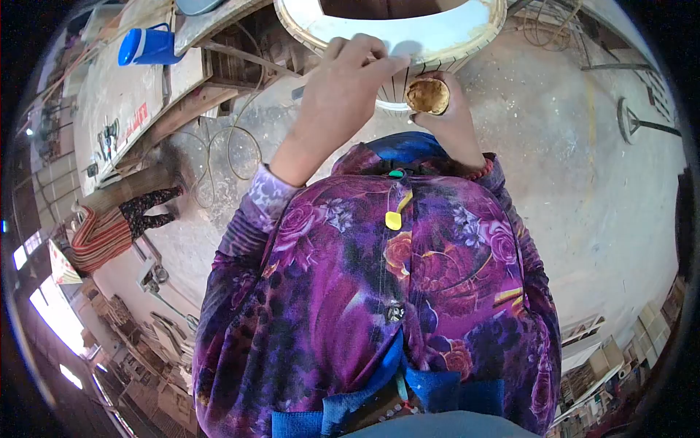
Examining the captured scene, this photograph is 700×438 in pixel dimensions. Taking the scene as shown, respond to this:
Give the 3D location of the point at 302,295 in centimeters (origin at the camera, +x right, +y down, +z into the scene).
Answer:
(-3.4, 5.2, 15.8)

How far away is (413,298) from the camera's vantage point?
5.77 inches

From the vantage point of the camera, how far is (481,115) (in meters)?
0.94

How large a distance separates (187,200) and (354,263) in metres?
1.92

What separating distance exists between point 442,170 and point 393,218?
0.489ft

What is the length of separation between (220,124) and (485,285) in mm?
1633

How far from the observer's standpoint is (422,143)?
302 mm

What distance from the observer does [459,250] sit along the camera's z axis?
157mm

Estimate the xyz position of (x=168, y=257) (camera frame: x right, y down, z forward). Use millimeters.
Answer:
(-2064, 376, 1943)

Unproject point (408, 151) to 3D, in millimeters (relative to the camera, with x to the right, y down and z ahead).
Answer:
(81, -98, 286)

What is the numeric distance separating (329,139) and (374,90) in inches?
2.59

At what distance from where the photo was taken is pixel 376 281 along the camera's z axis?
0.512 feet

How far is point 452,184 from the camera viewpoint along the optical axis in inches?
7.57

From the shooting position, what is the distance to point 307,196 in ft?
0.70

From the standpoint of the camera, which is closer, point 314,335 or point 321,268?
point 314,335

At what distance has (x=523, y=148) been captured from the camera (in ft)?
3.10

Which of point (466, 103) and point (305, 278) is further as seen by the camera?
point (466, 103)

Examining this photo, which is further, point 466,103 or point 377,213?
point 466,103

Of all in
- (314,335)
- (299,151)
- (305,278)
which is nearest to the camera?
(314,335)

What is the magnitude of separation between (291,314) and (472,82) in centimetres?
130.4

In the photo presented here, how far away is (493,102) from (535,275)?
1111mm

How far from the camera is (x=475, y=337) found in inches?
5.10

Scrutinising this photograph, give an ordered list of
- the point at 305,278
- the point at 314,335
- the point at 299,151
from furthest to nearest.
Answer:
the point at 299,151, the point at 305,278, the point at 314,335
